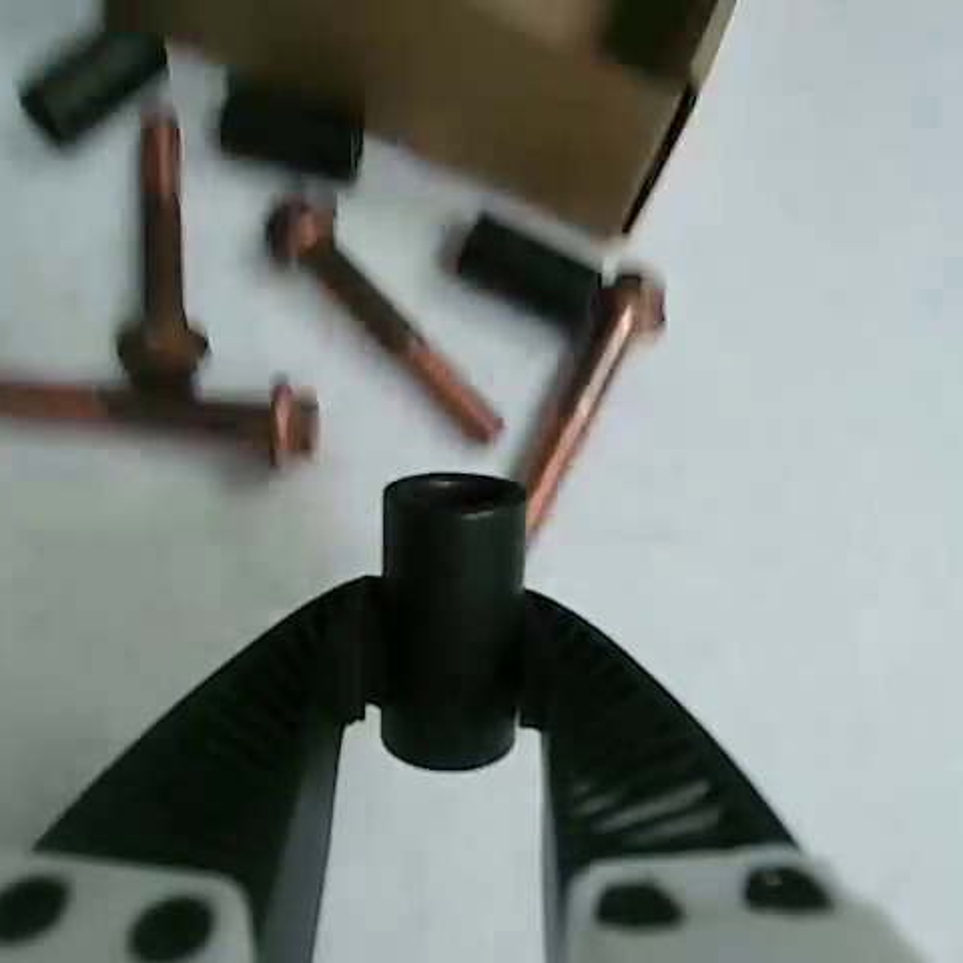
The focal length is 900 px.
(1) gripper aperture needed for the black sleeve? (in millimetres) Digits only.
Solution: 18
(2) How far does the black sleeve extend at its longest? (in millimetres) Digits only.
Solution: 43
